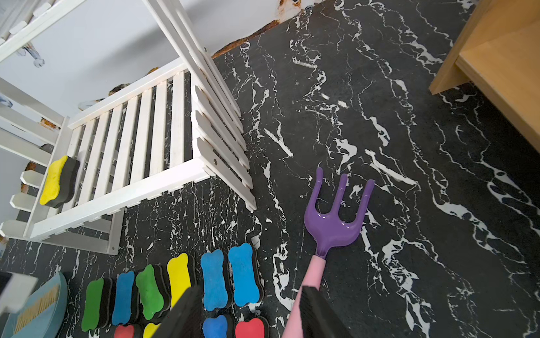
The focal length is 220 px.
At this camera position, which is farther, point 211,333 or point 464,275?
point 211,333

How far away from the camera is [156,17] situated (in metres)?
0.20

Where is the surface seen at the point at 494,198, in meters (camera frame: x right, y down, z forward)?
(0.250, 0.031, 0.267)

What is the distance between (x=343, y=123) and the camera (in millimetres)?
362

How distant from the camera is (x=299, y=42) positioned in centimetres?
47.3

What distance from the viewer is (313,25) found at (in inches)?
18.94

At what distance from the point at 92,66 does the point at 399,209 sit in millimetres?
738

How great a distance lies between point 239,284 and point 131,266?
0.739 feet

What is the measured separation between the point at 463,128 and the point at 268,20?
45.3 cm

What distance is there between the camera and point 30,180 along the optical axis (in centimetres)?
28.9

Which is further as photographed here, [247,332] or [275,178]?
[275,178]

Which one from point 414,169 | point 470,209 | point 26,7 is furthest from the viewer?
point 414,169

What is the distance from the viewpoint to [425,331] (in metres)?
0.24

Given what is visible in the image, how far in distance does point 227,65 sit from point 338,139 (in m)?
0.33

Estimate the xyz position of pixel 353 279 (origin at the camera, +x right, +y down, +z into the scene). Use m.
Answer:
(0.099, 0.124, 0.271)

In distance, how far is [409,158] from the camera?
311mm

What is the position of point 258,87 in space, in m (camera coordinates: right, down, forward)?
(-0.027, -0.157, 0.457)

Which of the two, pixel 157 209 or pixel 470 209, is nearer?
pixel 470 209

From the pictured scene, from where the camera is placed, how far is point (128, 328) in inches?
12.72

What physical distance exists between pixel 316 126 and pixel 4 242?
2.946ft

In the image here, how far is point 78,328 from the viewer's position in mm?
350

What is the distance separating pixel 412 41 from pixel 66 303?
0.76 meters

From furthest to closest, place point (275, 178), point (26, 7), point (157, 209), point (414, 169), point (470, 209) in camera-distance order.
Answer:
point (157, 209) > point (275, 178) > point (414, 169) > point (470, 209) > point (26, 7)
